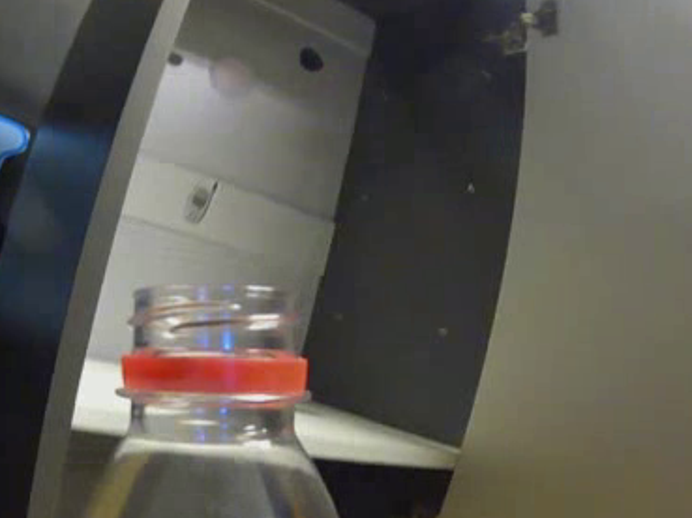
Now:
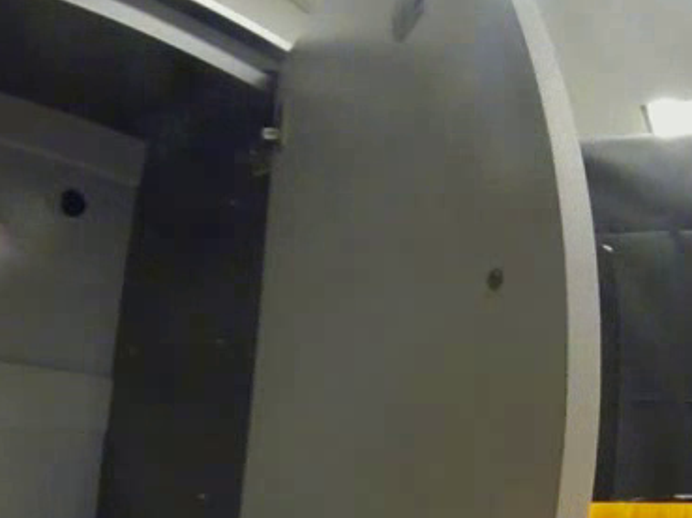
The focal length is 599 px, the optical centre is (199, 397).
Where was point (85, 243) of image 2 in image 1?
[320, 96]
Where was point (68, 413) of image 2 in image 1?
[290, 254]
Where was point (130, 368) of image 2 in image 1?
[358, 217]
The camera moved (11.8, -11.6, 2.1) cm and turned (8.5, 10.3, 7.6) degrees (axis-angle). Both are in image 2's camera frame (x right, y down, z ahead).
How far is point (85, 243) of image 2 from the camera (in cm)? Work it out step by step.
In image 1: (320, 96)
Lens distortion: too large to triangulate
Depth by eye: about 71.4 cm
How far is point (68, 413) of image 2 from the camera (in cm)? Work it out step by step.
In image 1: (290, 254)
Lens distortion: too large to triangulate
Depth by eye: about 69.9 cm
